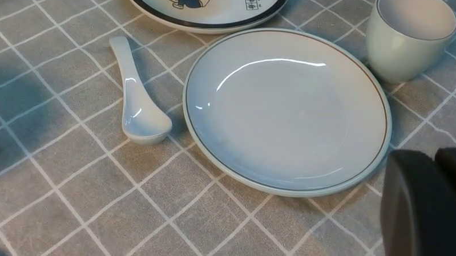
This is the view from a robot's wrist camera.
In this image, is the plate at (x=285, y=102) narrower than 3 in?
No
